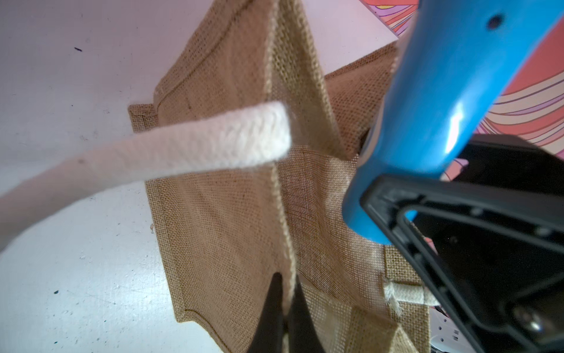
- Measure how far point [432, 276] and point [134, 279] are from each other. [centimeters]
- 27.7 cm
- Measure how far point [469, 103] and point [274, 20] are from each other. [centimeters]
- 6.6 cm
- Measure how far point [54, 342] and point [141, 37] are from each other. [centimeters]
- 29.9 cm
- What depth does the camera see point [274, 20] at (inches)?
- 2.3 in
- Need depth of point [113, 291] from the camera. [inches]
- 8.3 in
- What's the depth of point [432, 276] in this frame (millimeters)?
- 87 mm
